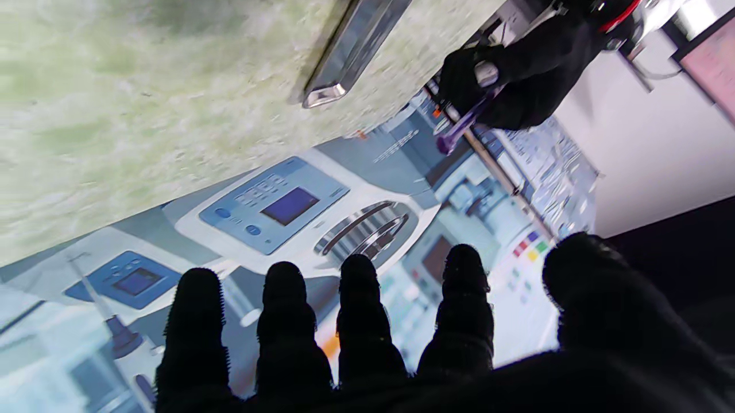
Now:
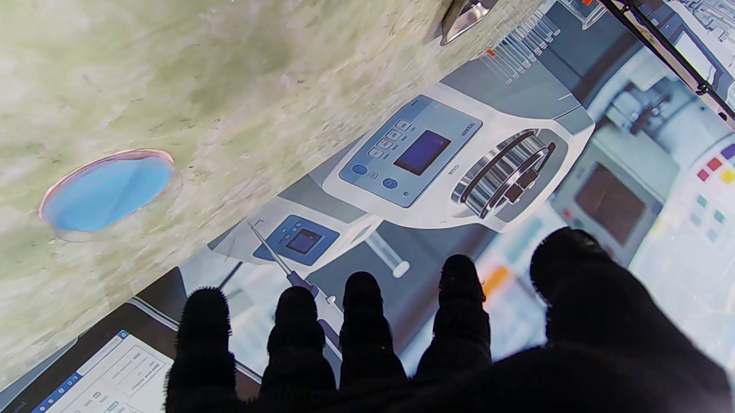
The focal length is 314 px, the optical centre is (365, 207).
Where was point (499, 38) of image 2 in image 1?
[368, 125]
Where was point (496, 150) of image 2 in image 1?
[359, 213]
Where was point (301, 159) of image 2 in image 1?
[148, 184]
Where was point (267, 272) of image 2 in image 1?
[78, 315]
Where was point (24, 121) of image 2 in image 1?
out of view
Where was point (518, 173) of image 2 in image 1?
[376, 235]
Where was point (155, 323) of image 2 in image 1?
out of view
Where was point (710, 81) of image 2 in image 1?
[520, 187]
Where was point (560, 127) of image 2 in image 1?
[413, 202]
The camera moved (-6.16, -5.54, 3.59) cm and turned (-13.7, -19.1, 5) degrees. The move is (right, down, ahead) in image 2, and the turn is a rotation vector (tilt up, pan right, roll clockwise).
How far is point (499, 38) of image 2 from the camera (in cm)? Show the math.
In image 1: (368, 125)
Lens distortion: small
Corrected for the turn = (368, 125) rotated by (13.7, 19.1, -5) degrees = (471, 24)
Shift in x = 471 − 499 = -28 px
Pixels from centre = 471 − 365 = 106 px
Depth = (focal length × move right − pixels from centre × move ahead) ÷ shift = (314 × (-6.16) − 106 × 3.59) ÷ (-28) = (-1934.24 − 380.54) ÷ (-28) = -2314.78 ÷ (-28) = 82.7 cm
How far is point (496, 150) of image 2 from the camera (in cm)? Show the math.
In image 1: (359, 213)
Lens distortion: small
Corrected for the turn = (359, 213) rotated by (13.7, 19.1, -5) degrees = (466, 130)
Shift in x = 466 − 496 = -30 px
Pixels from centre = 466 − 365 = 101 px
Depth = (focal length × move right − pixels from centre × move ahead) ÷ shift = (314 × (-6.16) − 101 × 3.59) ÷ (-30) = (-1934.24 − 362.59) ÷ (-30) = -2296.83 ÷ (-30) = 76.6 cm
